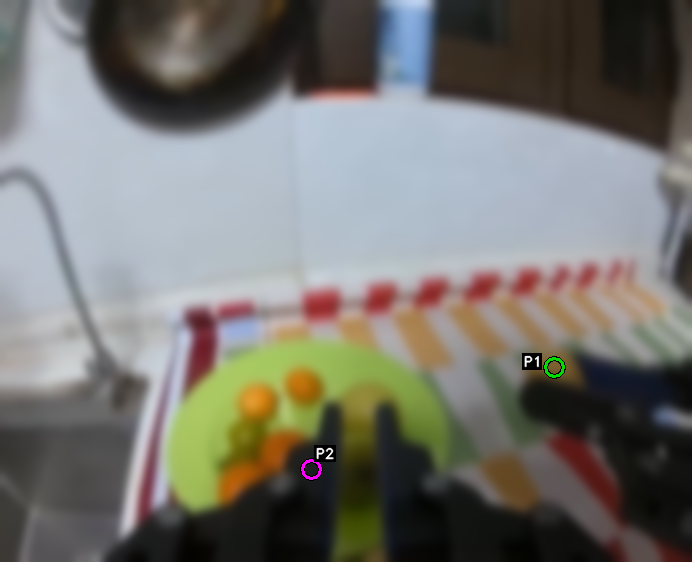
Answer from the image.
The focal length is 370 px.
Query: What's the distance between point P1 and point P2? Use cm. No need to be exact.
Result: Around 10 centimeters.
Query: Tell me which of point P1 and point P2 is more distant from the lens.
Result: Point P1.
